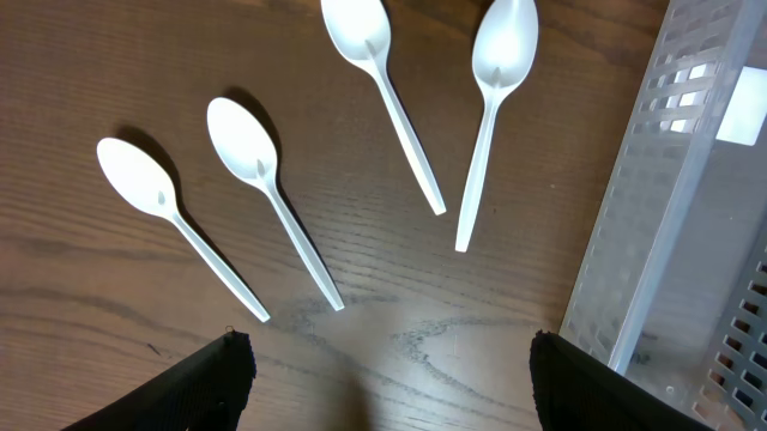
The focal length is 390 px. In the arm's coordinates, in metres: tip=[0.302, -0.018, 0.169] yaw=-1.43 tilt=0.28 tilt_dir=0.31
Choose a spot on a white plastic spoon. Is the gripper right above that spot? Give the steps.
White plastic spoon: pixel (139, 178)
Where the gripper would land: (397, 218)
Error right in the image: about -0.181 m
Error up in the image: about 0.026 m
Image right, in the arm's axes = (cos(yaw), sin(yaw)) = (cos(-1.43), sin(-1.43)) = (0.140, -0.990)
Image up, in the arm's axes = (-sin(yaw), cos(yaw)) = (0.990, 0.140)
Move = error right * image right + error up * image up = -0.181 * (0.140, -0.990) + 0.026 * (0.990, 0.140) = (0.000, 0.183) m
New position = tip + move = (0.302, -0.018) + (0.000, 0.183) = (0.302, 0.165) m
Length of the move = sqrt(0.000^2 + 0.183^2) = 0.183 m
Lined up (within 0.02 m)? 0.183 >= 0.02, so no
